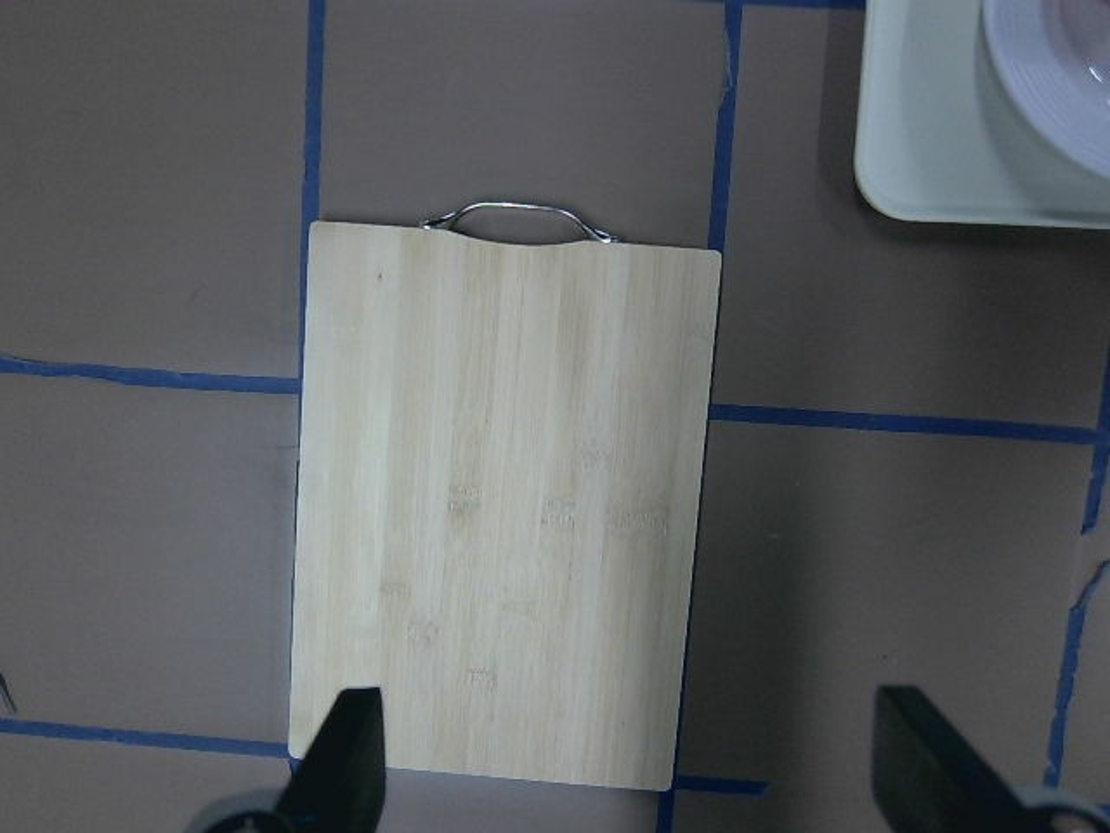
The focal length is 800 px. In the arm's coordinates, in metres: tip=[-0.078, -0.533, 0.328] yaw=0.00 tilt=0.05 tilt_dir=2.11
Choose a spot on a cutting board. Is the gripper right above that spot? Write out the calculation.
Cutting board: at (507, 400)
Where the gripper would land: (598, 476)
Offset right in the image ≈ -0.054 m
Offset up in the image ≈ 0.047 m
Image right, in the arm's axes = (cos(yaw), sin(yaw)) = (cos(0.00), sin(0.00)) = (1.000, 0.000)
Image up, in the arm's axes = (-sin(yaw), cos(yaw)) = (0.000, 1.000)
Move = offset right × image right + offset up × image up = -0.054 × (1.000, 0.000) + 0.047 × (0.000, 1.000) = (-0.054, 0.047) m
Target = tip + move = (-0.078, -0.533) + (-0.054, 0.047) = (-0.132, -0.486) m
Length of the move = √((-0.054)² + 0.047²) = 0.072 m
Lined up (within 0.02 m)? 0.072 ≥ 0.02, so no
